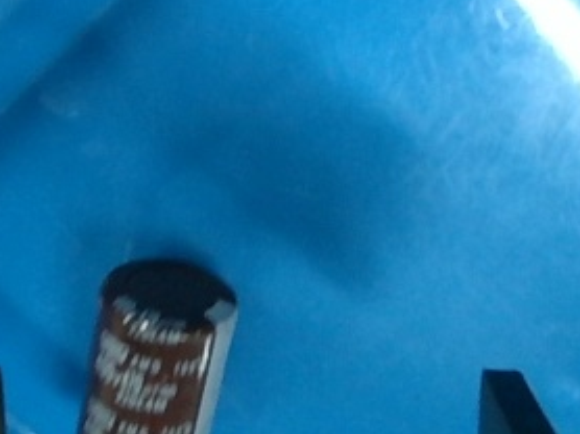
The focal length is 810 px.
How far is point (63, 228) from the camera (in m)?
0.18
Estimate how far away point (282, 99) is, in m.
0.17
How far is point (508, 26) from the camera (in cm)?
17.0
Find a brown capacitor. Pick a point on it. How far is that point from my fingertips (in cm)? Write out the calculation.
Where the fingertips would meet: at (241, 414), depth ≈ 16.4 cm
Brown capacitor: at (155, 380), depth ≈ 16.3 cm
Forward = object depth − fingertip depth = 16.3 − 16.4 = -0.1 cm
Right of the fingertips ≈ -1.7 cm
Down from the fingertips ≈ -0.7 cm
Distance = √(forward² + right² + down²) = √((-0.1)² + (-1.7)² + (-0.7)²) = 1.8 cm
